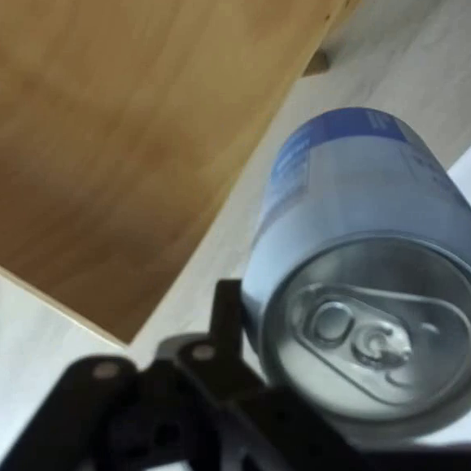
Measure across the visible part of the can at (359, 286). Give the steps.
Real size ~ 6.4 cm
Opposite edges: (260, 360), (469, 206)
Apparent size = sqrt((469 - 260)**2 + (360 - 206)**2) = 260 px
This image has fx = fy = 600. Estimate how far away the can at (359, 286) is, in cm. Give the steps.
Distance = focal length * real size / apparent size = 600 * 6.4 / 260 = 14.8 cm
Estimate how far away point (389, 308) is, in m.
0.142
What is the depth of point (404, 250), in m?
0.137
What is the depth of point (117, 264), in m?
0.512
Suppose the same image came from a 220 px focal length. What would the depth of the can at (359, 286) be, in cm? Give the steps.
Distance = focal length * real size / apparent size = 220 * 6.4 / 260 = 5.4 cm
